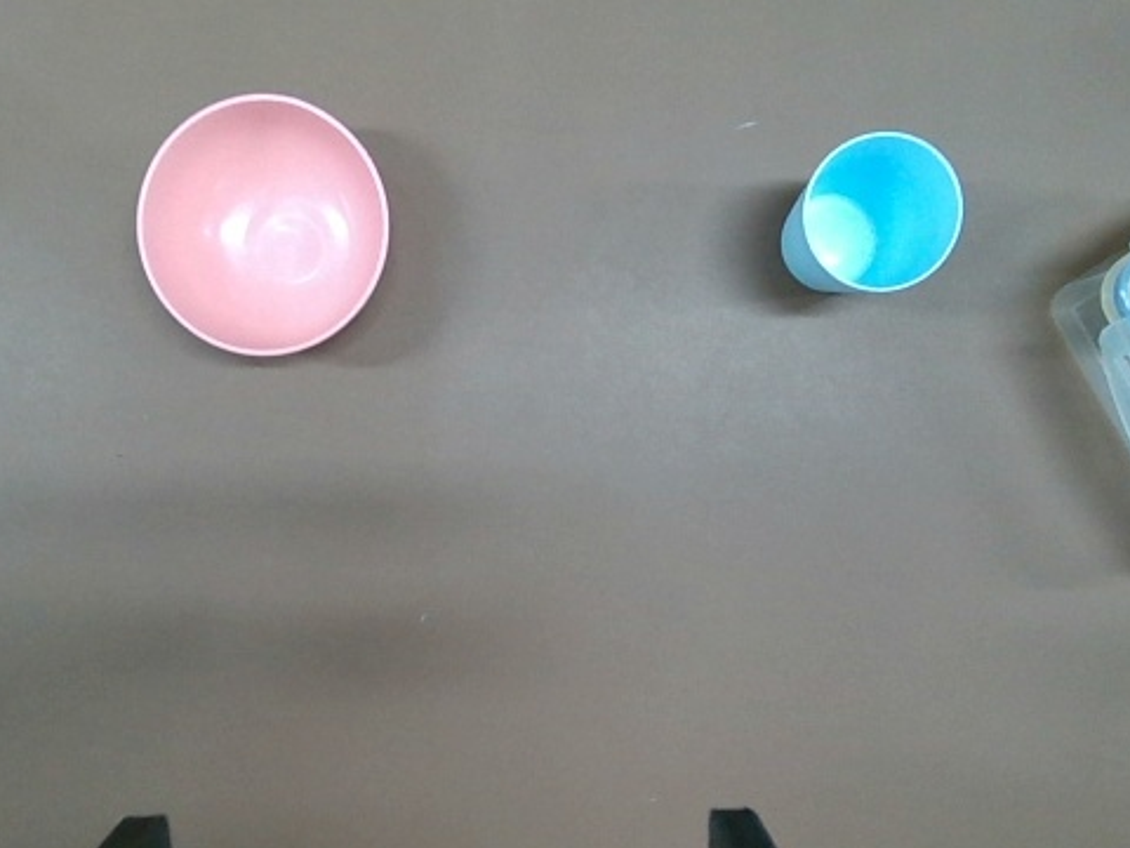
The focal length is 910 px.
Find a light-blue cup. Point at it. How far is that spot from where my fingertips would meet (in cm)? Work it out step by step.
Where the fingertips would meet: at (444, 823), depth ≈ 16.4 cm
Light-blue cup: at (879, 215), depth ≈ 50.1 cm
Ahead = object depth - fingertip depth = 50.1 - 16.4 = 33.7 cm
Right of the fingertips ≈ 21.8 cm
Down from the fingertips ≈ -21.2 cm
Straight-line distance = sqrt(ahead^2 + right^2 + down^2) = sqrt(33.7^2 + 21.8^2 + (-21.2)^2) = 45.4 cm
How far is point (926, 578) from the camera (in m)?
0.533
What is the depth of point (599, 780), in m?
0.550
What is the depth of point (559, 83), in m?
0.515
